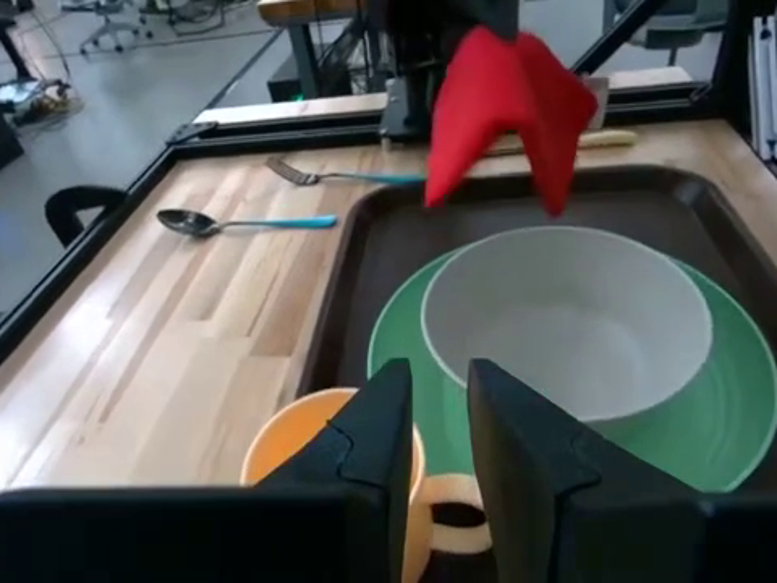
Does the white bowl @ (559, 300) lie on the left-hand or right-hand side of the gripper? Right
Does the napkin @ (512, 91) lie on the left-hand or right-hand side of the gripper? Right
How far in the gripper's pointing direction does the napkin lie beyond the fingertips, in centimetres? 28.4 centimeters
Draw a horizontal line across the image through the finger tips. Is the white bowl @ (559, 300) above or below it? Above
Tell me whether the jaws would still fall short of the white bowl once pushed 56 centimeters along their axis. No
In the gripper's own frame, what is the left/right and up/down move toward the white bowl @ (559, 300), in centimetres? 11.0 centimeters right; 8.2 centimeters down
